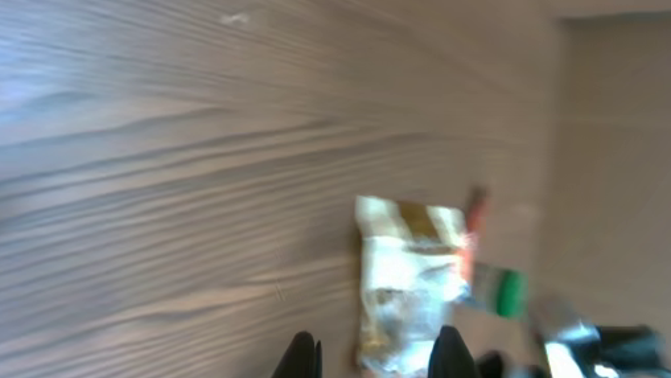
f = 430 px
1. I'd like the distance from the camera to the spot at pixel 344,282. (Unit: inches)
Looks like 15.9 inches.
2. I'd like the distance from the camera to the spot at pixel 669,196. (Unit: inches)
Looks like 31.0 inches.
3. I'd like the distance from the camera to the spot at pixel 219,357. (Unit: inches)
Looks like 11.9 inches.
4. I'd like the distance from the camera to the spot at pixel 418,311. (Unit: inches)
Looks like 17.6 inches.
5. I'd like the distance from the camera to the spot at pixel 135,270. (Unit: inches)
Looks like 9.8 inches.
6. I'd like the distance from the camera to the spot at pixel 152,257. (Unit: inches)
Looks like 10.0 inches.
